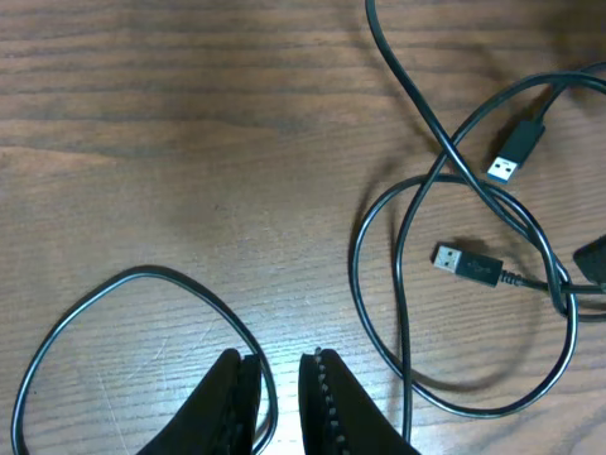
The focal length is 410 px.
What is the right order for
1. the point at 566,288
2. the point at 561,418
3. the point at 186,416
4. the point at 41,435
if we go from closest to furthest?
the point at 186,416
the point at 41,435
the point at 566,288
the point at 561,418

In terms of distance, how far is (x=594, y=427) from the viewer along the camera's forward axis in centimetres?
24.9

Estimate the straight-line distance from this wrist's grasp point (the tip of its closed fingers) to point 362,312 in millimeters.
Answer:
138

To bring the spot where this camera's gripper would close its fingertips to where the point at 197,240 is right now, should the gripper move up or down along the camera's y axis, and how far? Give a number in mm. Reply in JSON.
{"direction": "up", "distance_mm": 27}

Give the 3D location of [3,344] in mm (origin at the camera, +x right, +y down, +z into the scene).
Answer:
(-154, 60, 201)

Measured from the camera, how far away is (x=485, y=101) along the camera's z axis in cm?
24.2

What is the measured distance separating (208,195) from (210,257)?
0.109ft

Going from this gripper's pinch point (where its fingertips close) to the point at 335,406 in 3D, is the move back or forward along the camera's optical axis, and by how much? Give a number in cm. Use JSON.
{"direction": "back", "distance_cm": 2.6}

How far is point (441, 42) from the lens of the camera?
0.239 metres

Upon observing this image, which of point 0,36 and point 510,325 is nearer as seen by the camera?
point 0,36

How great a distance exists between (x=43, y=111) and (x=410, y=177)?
20.1 centimetres

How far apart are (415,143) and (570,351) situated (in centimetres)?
14.6

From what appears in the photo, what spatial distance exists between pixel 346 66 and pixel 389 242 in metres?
0.101

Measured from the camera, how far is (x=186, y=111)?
21.7 cm

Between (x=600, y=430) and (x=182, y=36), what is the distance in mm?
330

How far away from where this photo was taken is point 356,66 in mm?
231

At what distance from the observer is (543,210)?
0.246 m

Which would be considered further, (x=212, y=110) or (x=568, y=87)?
(x=568, y=87)

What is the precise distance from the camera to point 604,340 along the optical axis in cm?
25.1

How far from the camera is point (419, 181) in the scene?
23.4cm

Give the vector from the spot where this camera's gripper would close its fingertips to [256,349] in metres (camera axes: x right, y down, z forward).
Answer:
(-0.019, 0.032, 0.125)

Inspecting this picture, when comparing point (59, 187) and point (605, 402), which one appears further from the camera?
point (605, 402)

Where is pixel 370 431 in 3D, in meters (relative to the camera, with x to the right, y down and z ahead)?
(0.010, 0.030, 0.061)

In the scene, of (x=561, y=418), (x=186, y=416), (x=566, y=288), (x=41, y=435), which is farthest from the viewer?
(x=561, y=418)

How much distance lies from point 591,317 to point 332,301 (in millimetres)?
156

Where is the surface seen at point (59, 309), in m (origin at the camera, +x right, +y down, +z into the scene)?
(-0.126, 0.042, 0.205)

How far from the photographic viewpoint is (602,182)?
9.94 inches
